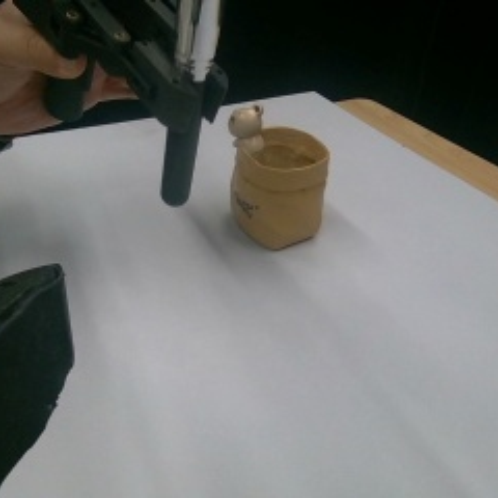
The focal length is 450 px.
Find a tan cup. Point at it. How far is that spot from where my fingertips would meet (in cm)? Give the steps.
Where the fingertips would meet: pixel (281, 283), depth ~ 11.2 cm
Tan cup: pixel (279, 175), depth ~ 32.9 cm
Forward = object depth - fingertip depth = 32.9 - 11.2 = 21.7 cm
Right of the fingertips ~ 1.6 cm
Down from the fingertips ~ -6.3 cm
Distance = sqrt(forward**2 + right**2 + down**2) = sqrt(21.7**2 + 1.6**2 + (-6.3)**2) = 22.7 cm
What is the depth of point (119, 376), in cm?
27.4
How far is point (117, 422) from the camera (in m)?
0.251
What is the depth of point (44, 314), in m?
0.077
